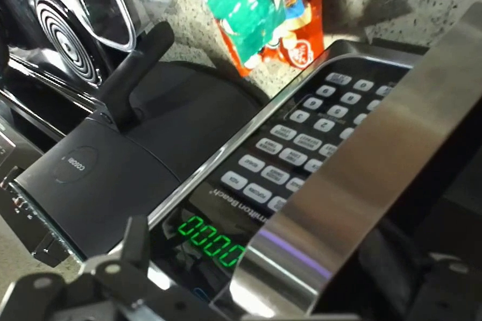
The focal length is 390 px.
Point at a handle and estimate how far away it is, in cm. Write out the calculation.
Position in the image: (118, 86)
Opposite edges: (108, 114), (174, 38)
Apparent size = √((174 - 108)² + (114 - 38)²) = 101 px
Actual size ≈ 13.3 cm
Depth = focal length · actual size / apparent size = 390 · 13.3 / 101 = 51.4 cm
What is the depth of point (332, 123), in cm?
27.1
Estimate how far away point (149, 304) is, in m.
0.09
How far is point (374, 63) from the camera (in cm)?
30.6
